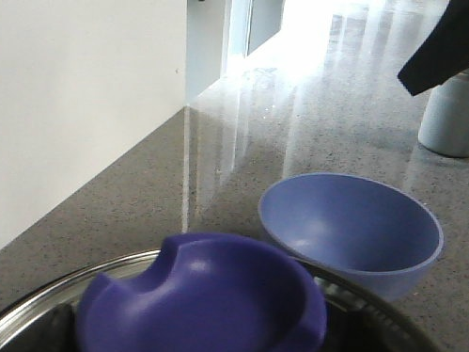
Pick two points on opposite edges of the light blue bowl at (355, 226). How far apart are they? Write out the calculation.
Real size ≈ 15.3 cm
Edges: (271, 186), (431, 263)
Size in pixels = √((431 − 271)² + (263 − 186)²) = 178 px
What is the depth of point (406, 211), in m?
0.417
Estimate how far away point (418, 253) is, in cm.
38.3
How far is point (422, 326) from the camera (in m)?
0.383
